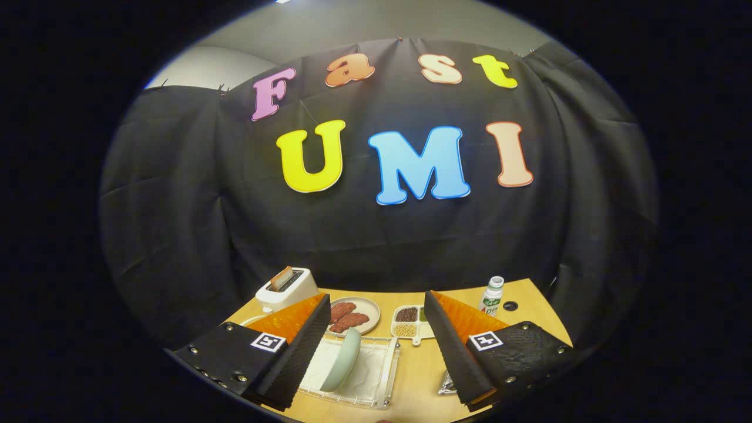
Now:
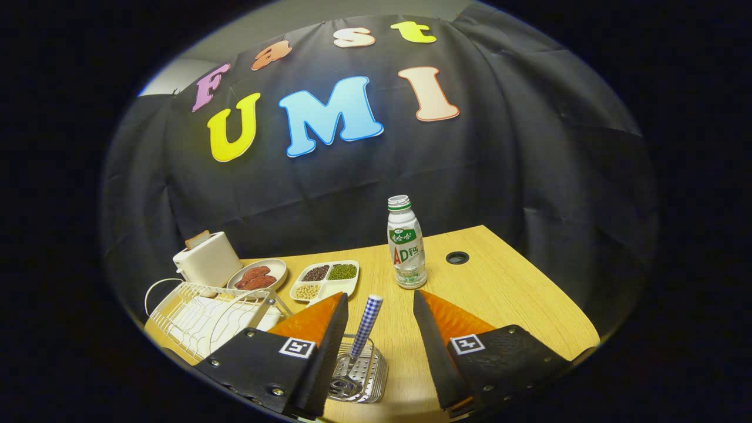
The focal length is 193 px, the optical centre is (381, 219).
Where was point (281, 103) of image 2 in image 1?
[370, 141]
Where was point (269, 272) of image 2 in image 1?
[356, 309]
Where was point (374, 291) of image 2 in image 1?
hidden
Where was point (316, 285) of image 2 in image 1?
[411, 325]
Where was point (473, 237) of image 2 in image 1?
[521, 288]
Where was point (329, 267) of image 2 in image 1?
[417, 309]
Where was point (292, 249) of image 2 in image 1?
[365, 283]
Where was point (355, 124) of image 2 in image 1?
[446, 182]
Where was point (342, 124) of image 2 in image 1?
[434, 180]
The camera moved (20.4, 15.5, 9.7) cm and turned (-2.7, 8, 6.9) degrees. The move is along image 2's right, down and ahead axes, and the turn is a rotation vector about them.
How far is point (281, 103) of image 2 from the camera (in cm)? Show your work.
Match in image 1: (370, 141)
Lens distortion: too large to triangulate
Depth ~ 50.9 cm
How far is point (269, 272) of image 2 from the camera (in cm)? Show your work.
Match in image 1: (356, 309)
Lens distortion: too large to triangulate
Depth ~ 48.9 cm
